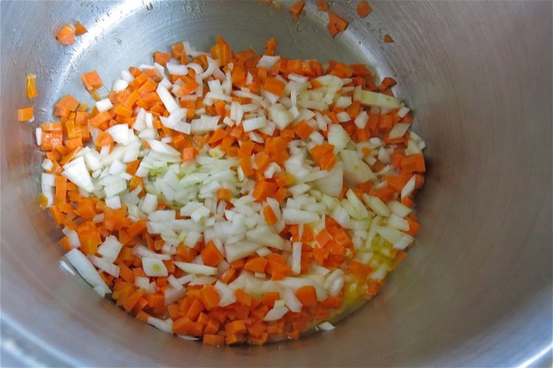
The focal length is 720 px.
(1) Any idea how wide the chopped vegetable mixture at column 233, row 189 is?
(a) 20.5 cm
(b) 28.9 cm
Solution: (a)
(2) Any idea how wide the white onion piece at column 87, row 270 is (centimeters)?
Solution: 0.8 cm
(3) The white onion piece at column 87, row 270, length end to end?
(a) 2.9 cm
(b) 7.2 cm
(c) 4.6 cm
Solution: (a)
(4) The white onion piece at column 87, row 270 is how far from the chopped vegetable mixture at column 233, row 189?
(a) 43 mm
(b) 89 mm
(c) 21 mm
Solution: (b)
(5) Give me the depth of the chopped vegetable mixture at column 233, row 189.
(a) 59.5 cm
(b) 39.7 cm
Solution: (b)
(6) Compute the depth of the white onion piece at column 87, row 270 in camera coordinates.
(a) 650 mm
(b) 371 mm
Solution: (b)
